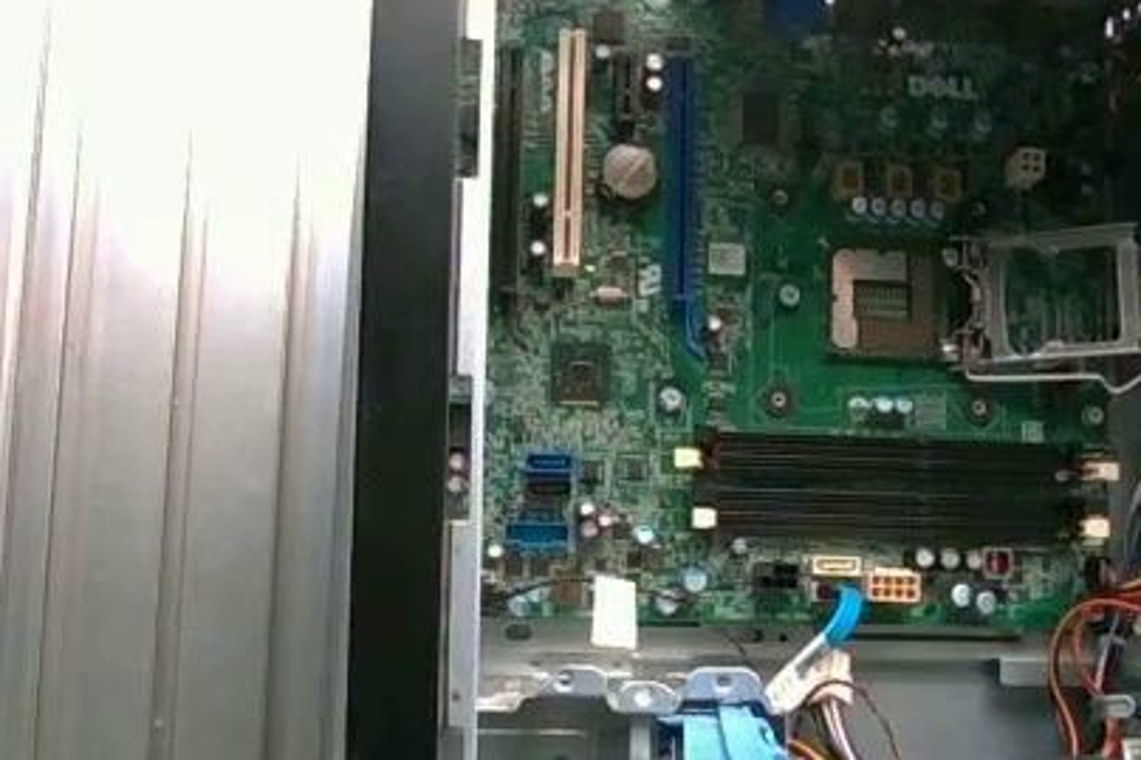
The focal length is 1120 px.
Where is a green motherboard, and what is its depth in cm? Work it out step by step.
Position in the image: (747, 213)
Edges: (788, 621), (804, 39)
Apparent span = sqrt((804 - 788)^2 + (621 - 39)^2) = 582 px
True span ≈ 21.6 cm
Depth = focal length * true span / apparent span = 1120 * 21.6 / 582 = 41.6 cm
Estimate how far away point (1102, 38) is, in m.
0.422
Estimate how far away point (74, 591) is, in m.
0.397
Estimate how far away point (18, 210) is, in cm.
40.3
